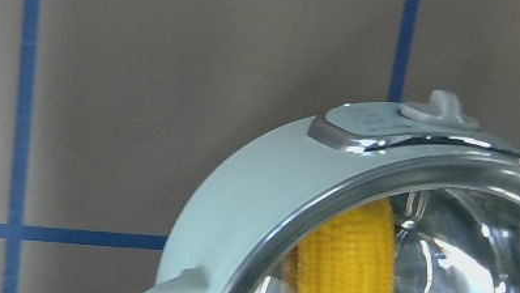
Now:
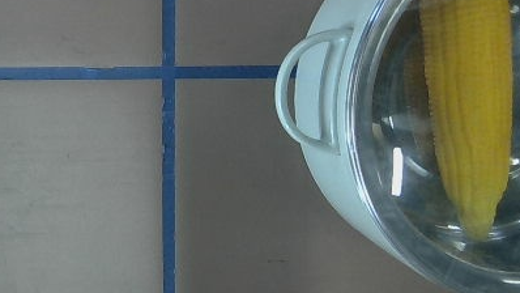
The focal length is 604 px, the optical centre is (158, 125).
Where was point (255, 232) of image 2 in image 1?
out of view
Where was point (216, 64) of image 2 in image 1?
[72, 229]
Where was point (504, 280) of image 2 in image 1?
out of view
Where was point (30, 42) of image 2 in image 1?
out of view
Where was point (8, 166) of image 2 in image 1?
out of view
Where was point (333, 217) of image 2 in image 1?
out of view
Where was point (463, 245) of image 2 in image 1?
out of view
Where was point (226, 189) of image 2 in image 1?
out of view
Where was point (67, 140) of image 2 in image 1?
out of view
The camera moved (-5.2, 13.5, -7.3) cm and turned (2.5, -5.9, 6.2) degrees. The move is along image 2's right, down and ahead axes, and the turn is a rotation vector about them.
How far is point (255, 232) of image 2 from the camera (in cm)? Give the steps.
Same point in image 1: out of view, so can't triangulate
Depth by eye ≈ 48.4 cm
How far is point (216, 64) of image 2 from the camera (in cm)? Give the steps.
Same point in image 1: (72, 229)
Lens distortion: small
Without the rotation = (72, 229) rotated by (-2.5, 5.9, -6.2) degrees = (147, 261)
Parallax in y = 261 - 64 = 197 px
Pixels from centre = 261 - 125 = 136 px
Depth = (focal length · move down - pixels from centre · move ahead) / parallax = (604 · 13.5 - 136 · (-7.3)) / 197 = (8154 - (-992.8)) / 197 = 9146.8 / 197 = 46.4 cm
